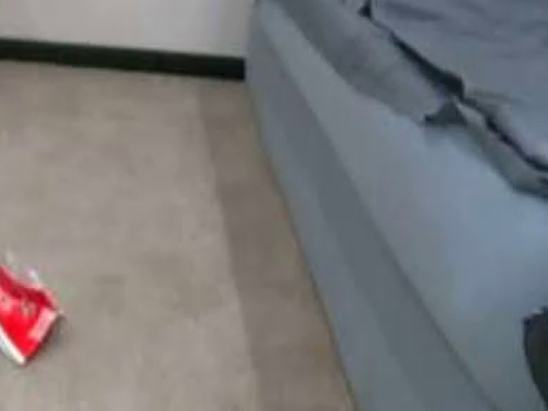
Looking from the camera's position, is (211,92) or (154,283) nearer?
(154,283)

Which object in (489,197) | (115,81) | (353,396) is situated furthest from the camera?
(115,81)

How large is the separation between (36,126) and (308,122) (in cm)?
67.3

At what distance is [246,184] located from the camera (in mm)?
1364

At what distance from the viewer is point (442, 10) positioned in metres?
0.969

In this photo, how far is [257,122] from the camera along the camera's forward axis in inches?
62.80

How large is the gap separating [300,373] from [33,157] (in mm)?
698

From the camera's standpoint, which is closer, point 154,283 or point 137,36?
point 154,283

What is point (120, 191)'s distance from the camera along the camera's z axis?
125.5 centimetres

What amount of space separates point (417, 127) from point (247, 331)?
388 mm

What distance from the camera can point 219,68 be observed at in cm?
192.8

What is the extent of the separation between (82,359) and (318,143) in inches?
16.12

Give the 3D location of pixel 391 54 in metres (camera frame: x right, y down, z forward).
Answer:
(0.121, -0.117, 0.776)

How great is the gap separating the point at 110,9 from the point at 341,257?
1.145 m

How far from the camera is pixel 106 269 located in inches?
40.21

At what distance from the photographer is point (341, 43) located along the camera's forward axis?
0.906m

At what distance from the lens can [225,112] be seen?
5.581 feet

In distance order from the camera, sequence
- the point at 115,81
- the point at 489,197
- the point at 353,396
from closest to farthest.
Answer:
the point at 489,197, the point at 353,396, the point at 115,81

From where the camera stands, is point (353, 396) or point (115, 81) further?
point (115, 81)

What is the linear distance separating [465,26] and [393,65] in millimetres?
198

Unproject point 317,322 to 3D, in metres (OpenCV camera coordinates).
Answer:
(0.059, 0.126, 0.991)

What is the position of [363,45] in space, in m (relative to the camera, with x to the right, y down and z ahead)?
(0.097, -0.132, 0.826)

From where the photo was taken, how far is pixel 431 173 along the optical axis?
0.602 metres
